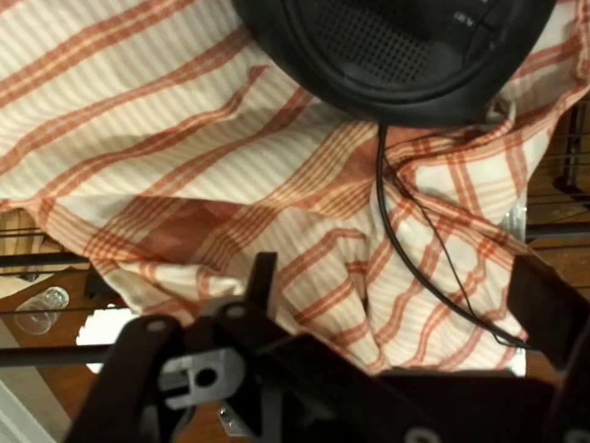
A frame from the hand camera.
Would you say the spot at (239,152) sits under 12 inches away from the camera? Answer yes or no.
Yes
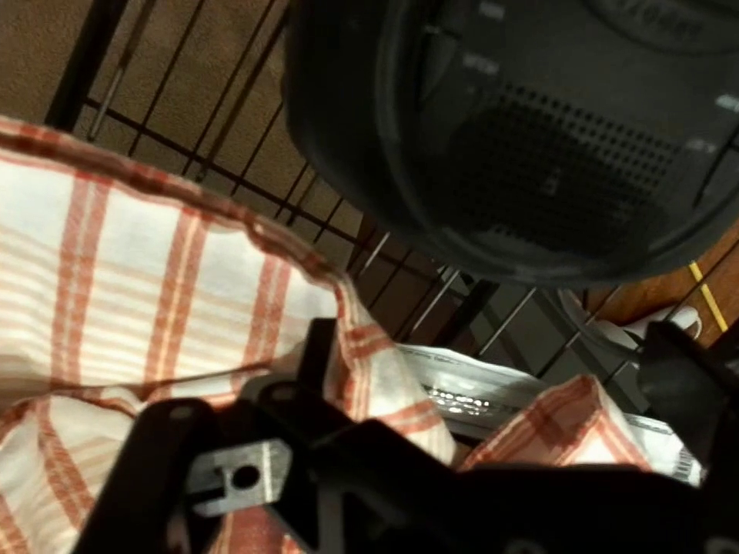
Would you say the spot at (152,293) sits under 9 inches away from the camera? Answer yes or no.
Yes
